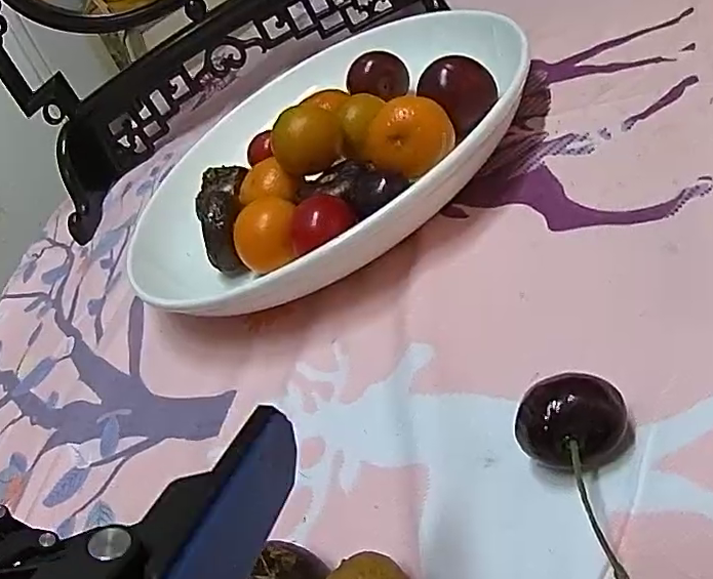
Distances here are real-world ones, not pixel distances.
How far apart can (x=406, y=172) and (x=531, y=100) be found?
8.9 cm

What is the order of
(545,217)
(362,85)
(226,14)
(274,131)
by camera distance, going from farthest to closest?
(226,14) > (362,85) > (274,131) > (545,217)

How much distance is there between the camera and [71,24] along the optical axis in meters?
0.495

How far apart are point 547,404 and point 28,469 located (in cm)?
31.4

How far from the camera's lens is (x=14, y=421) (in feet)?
1.268

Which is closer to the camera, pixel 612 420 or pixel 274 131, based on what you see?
pixel 612 420

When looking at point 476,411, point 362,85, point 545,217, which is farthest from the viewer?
point 362,85

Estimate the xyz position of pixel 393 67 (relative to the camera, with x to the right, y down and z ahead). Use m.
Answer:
(0.018, -0.130, 0.357)

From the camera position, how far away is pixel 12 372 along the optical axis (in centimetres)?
45.0

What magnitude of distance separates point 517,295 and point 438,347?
35 millimetres

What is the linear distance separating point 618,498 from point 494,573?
0.130 ft

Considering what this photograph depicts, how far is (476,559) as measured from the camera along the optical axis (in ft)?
0.540

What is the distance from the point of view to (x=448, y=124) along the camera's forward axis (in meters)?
0.276

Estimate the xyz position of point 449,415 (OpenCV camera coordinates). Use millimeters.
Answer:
(30, 42, 205)

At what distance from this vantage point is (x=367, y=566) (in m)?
0.163

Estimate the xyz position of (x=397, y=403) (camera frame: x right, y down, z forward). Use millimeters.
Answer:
(14, 40, 221)

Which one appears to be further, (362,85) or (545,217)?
(362,85)

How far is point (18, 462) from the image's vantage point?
0.345 meters

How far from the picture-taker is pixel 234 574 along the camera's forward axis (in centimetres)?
9.6

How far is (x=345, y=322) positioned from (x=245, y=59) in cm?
36.4

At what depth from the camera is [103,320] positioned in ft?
1.319

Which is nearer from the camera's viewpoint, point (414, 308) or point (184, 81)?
point (414, 308)
